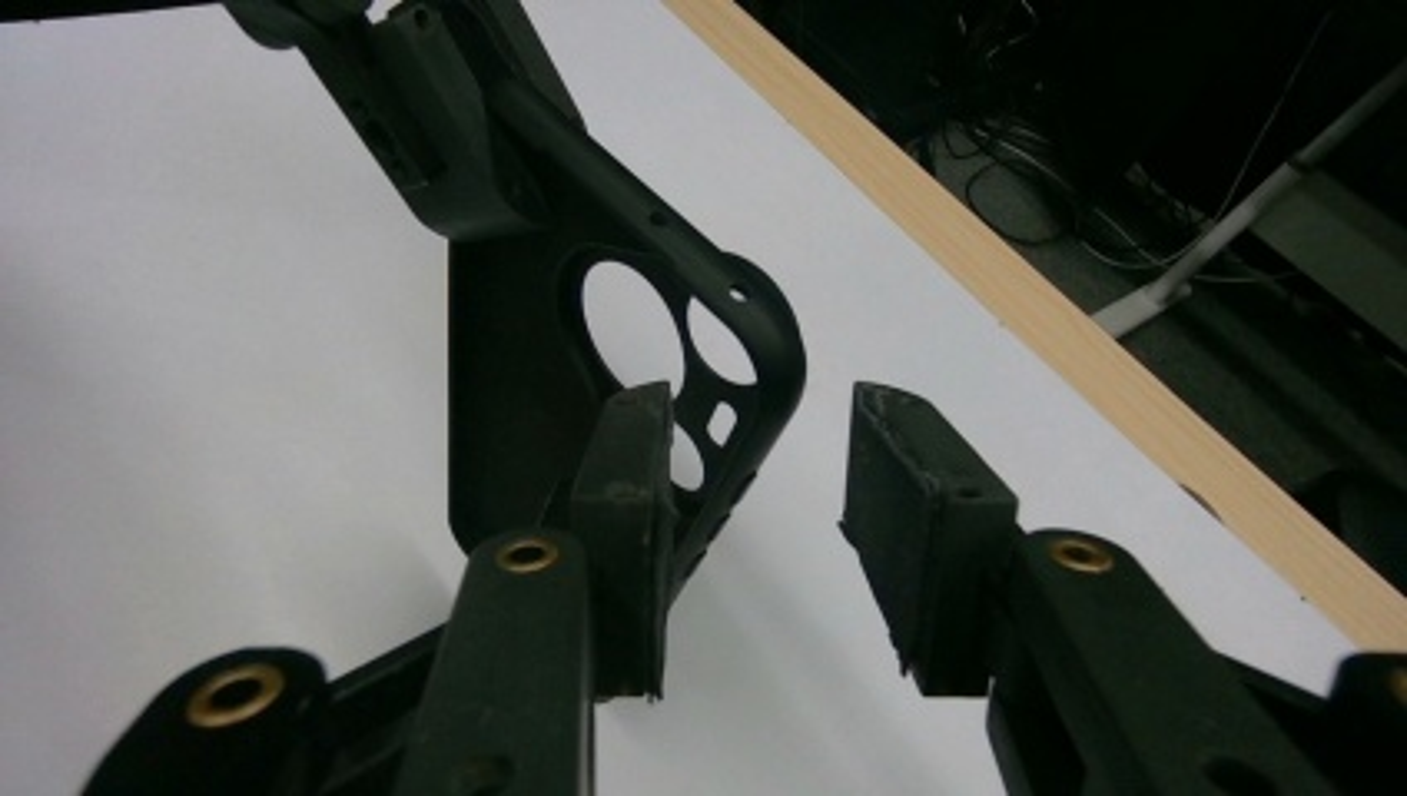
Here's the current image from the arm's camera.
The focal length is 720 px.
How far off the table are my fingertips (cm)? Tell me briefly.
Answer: The drop is 17.8 cm.
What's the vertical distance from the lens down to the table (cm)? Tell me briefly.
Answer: It's 26.8 cm up.
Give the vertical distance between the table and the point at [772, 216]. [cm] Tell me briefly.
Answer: Its height is 0.0 cm.
